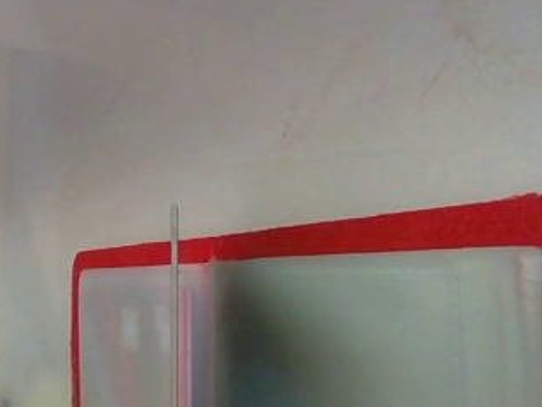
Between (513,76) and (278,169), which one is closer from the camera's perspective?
(513,76)

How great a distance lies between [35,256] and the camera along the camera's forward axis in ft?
0.80

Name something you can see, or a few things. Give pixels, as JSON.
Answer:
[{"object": "thin card", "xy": [175, 346]}]

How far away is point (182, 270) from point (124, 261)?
32 mm

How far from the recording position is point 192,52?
0.560 ft

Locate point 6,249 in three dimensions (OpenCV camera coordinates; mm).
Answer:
(-112, 19, 273)

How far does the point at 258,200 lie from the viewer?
0.14 m

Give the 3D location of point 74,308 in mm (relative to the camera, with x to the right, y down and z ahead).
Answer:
(-58, 31, 193)

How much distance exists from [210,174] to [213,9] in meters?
0.04

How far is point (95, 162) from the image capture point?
0.687 feet

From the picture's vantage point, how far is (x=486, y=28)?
4.20 inches

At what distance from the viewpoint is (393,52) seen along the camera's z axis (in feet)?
0.39

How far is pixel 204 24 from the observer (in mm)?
168

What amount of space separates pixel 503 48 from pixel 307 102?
0.04 meters

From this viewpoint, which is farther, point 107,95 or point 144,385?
point 107,95

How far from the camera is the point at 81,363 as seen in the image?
181 millimetres

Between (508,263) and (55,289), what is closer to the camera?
(508,263)

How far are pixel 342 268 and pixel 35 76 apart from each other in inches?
7.65
